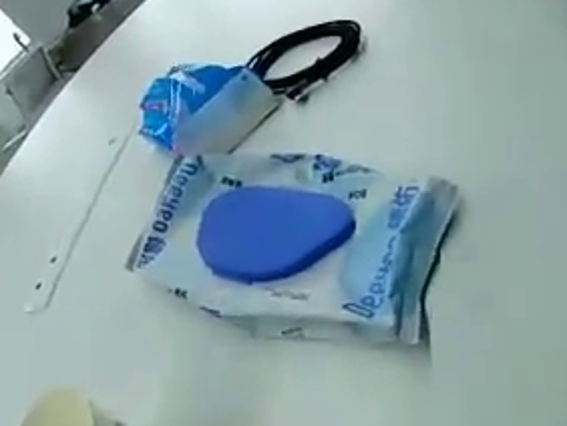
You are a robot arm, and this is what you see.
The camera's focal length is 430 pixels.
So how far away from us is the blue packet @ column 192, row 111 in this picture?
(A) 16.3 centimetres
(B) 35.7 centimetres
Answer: (B)
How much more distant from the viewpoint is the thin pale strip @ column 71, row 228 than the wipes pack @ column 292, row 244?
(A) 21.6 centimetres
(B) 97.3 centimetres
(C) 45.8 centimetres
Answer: (A)
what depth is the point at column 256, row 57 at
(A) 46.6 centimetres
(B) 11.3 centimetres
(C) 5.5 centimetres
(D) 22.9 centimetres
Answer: (A)
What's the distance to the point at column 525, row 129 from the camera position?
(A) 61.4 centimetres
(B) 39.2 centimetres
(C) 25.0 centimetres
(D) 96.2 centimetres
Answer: (C)
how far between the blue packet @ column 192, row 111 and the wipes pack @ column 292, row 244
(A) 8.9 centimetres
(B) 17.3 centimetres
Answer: (B)
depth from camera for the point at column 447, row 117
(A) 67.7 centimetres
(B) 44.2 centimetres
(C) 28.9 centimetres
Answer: (C)
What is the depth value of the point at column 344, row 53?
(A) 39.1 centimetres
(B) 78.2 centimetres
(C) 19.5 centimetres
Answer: (A)
